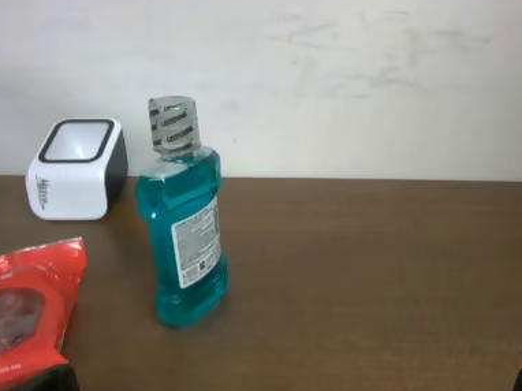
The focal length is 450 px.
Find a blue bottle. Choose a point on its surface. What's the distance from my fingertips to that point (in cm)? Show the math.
Where the fingertips would meet: pixel (291, 389), depth ≈ 9.5 cm
Blue bottle: pixel (179, 182), depth ≈ 30.1 cm
Ahead = object depth - fingertip depth = 30.1 - 9.5 = 20.6 cm
Right of the fingertips ≈ -7.6 cm
Down from the fingertips ≈ -6.5 cm
Total distance = √(ahead² + right² + down²) = √(20.6² + (-7.6)² + (-6.5)²) = 22.9 cm
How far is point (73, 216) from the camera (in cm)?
51.3
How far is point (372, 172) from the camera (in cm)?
62.9
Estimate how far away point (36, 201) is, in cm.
50.5
